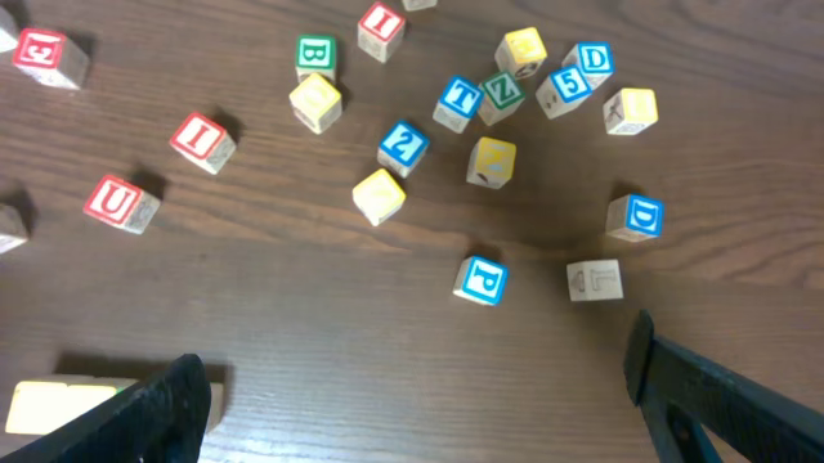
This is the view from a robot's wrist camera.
Q: How far in the gripper's pointing direction does the blue-edged cube at (x=482, y=275) lie beyond the fingertips in centimeters? Format: JSON
A: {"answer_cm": 20}
Q: How far in the gripper's pointing direction does the yellow-faced cube at (x=316, y=97) lie beyond the fingertips in centimeters? Format: JSON
A: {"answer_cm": 27}
Q: How far in the gripper's pointing direction does the block at (x=49, y=58) lie beyond the fingertips in centimeters? Format: JSON
A: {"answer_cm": 26}
Q: For alignment with the yellow-faced cube at (x=316, y=97), is a rightward move of the end effector required? Format: JSON
A: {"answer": false}
Q: By how much, and which way, is the blue-edged cube at (x=482, y=275) off to the side of the gripper in centimeters? Format: JSON Use signs: + is right.
A: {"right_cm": 5}
Q: Could you work out how far sideways the hand must move to line up with the block at (x=49, y=58) in centimeters? Format: JSON Count right as positive.
A: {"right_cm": -27}
